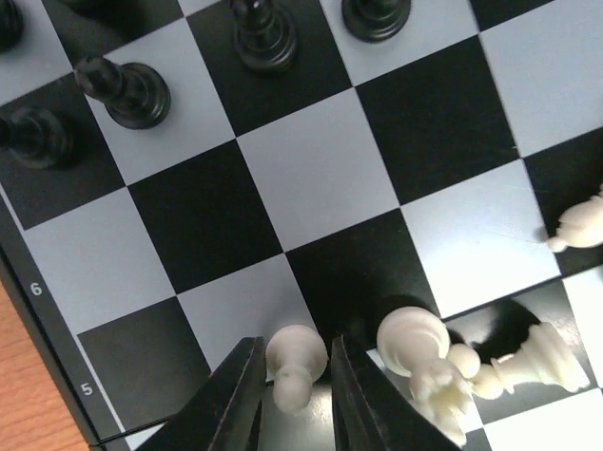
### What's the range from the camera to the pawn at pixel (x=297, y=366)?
That's 8.7 centimeters.

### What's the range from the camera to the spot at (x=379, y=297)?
That's 9.7 centimeters.

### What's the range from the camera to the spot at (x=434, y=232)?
That's 9.4 centimeters.

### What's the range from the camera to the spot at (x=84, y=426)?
That's 10.6 centimeters.

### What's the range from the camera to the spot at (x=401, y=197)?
That's 9.4 centimeters.

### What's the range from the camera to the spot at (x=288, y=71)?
That's 9.1 centimeters.

